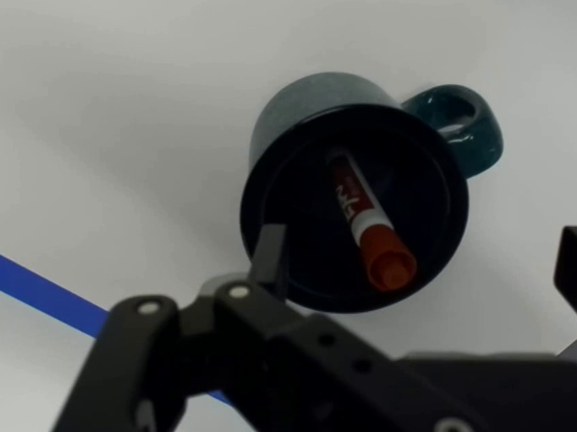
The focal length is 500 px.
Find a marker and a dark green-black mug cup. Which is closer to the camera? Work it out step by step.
Marker: pixel (390, 261), depth ≈ 18.8 cm
Dark green-black mug cup: pixel (423, 143), depth ≈ 21.2 cm
Compare the depths: 18.8 < 21.2
Closer to the camera: marker
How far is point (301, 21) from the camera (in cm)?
26.8
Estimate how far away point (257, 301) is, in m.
0.112
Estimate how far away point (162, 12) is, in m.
0.258
